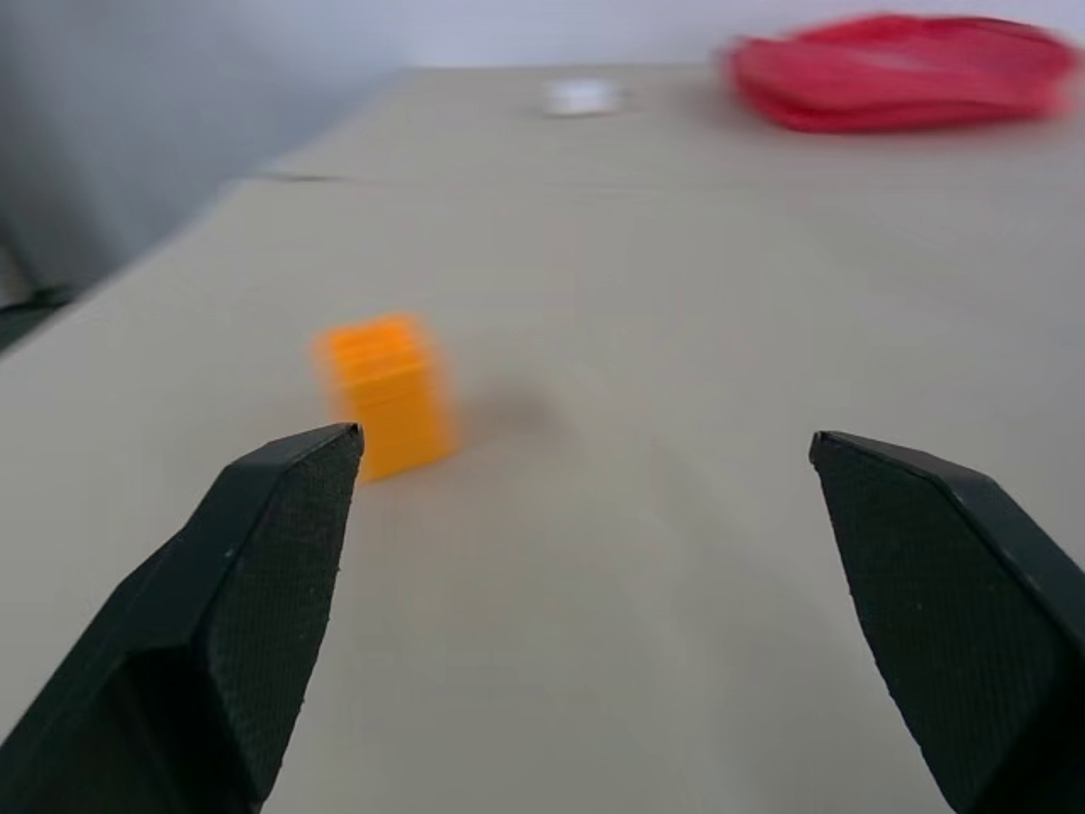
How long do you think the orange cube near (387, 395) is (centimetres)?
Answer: 4.6 centimetres
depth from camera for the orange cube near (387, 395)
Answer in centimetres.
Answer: 18.8 centimetres
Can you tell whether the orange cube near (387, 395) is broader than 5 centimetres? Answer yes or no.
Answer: No
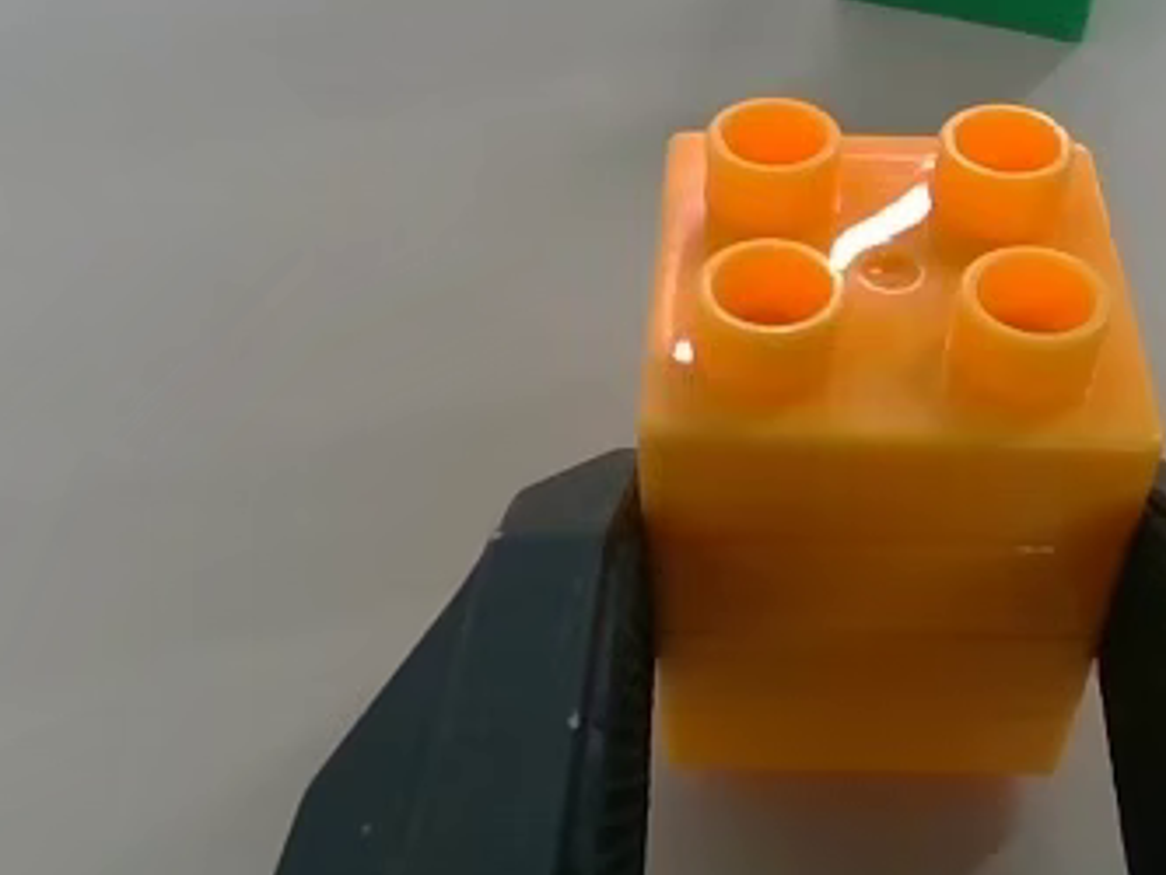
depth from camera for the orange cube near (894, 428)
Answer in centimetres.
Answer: 8.5 centimetres
